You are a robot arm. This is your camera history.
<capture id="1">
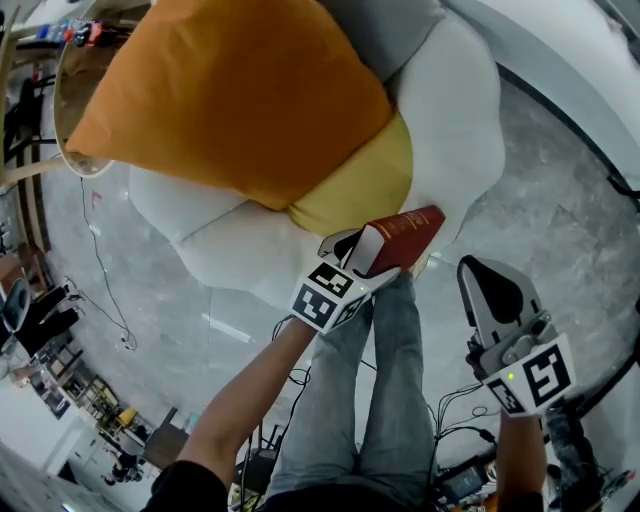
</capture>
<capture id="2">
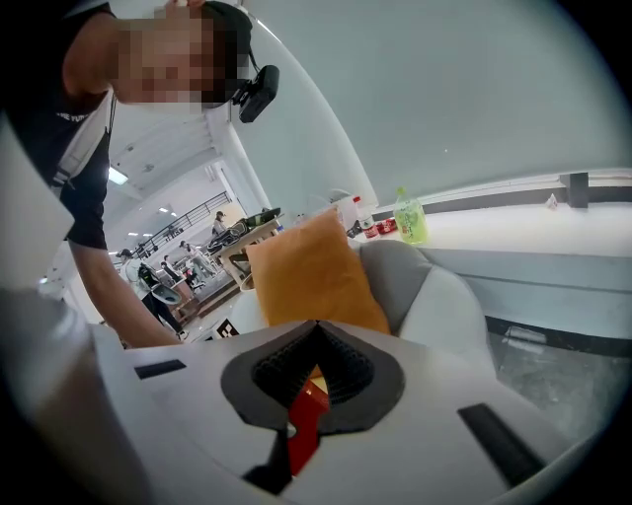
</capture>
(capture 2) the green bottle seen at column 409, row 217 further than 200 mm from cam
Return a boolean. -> True
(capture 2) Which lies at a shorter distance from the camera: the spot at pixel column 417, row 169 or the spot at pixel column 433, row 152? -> spot at pixel column 433, row 152
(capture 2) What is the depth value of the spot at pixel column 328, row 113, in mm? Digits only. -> 657
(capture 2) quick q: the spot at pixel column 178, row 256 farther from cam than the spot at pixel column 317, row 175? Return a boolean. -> True
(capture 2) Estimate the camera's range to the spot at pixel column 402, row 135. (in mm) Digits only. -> 454
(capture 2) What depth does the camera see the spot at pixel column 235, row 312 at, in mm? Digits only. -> 545
